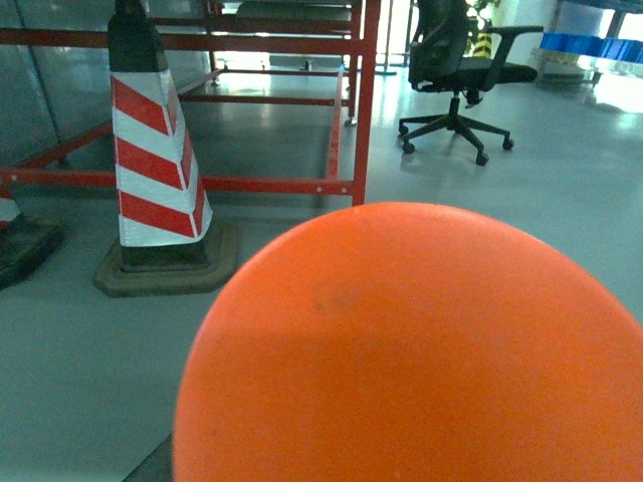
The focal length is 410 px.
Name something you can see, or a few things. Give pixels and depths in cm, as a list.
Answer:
- orange ball (416, 352): 6.9 cm

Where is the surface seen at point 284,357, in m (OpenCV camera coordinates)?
(-0.008, 0.019, 0.070)

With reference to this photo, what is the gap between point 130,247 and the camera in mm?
1049

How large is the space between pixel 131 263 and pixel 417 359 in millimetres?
1133

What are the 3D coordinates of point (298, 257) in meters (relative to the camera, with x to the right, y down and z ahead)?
(-0.006, 0.002, 0.084)

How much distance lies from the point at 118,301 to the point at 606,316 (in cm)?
110.9

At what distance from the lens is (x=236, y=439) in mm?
64

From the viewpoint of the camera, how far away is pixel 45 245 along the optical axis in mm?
1159

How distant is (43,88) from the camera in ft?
5.563

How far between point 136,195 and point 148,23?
39.0 centimetres

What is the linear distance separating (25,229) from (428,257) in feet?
4.630

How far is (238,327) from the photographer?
0.244 ft

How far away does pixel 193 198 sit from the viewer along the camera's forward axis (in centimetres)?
104.9

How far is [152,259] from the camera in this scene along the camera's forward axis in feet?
3.501

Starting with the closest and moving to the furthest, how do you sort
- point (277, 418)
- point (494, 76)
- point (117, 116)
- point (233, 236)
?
1. point (277, 418)
2. point (117, 116)
3. point (233, 236)
4. point (494, 76)

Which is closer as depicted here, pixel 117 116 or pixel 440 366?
pixel 440 366

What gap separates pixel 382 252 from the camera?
8.2 cm

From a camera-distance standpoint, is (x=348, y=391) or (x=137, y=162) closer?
(x=348, y=391)
